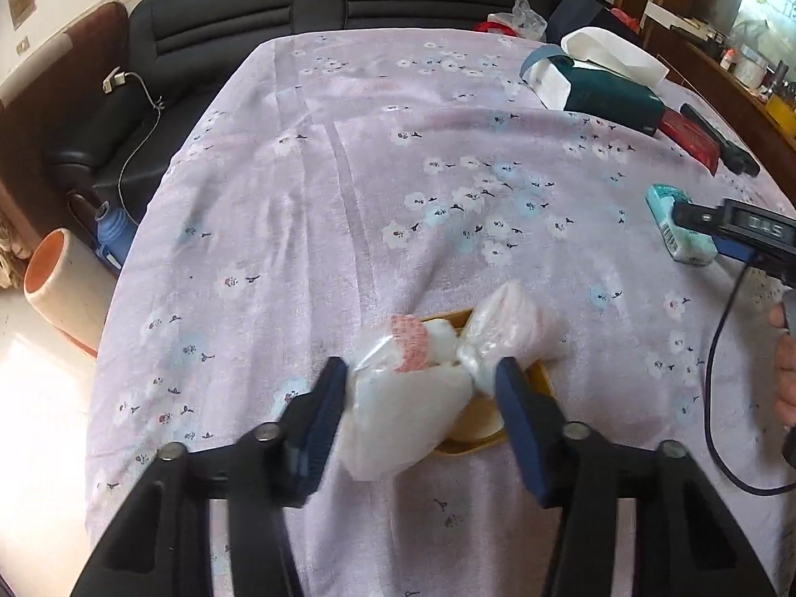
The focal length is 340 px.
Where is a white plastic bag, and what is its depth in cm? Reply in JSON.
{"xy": [509, 324], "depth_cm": 12.2}
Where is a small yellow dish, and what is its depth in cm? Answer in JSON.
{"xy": [478, 427], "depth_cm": 13.4}
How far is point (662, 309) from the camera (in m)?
0.201
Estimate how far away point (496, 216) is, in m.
0.231
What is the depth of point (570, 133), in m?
0.290
